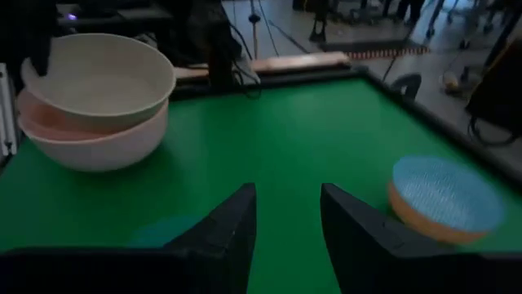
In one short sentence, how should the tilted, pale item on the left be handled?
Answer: It should be held gently by its rim and lowered slowly until it is level.
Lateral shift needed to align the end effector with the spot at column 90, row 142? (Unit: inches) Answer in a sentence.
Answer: Measured left/right from the fingertips, the spot at column 90, row 142 sits 8.2 inches to the left.
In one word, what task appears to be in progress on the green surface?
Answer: Stacking
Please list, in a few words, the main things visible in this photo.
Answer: Several coloured bowls, a green tabletop, dark gripper fingers, and cables.
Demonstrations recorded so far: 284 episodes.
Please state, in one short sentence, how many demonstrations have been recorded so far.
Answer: A total of 284 episodes have been recorded so far.
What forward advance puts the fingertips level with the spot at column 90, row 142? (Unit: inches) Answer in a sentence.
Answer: Counting only the direction the gripper points, the spot at column 90, row 142 is ahead of the jaw tips by 7.4 inches.
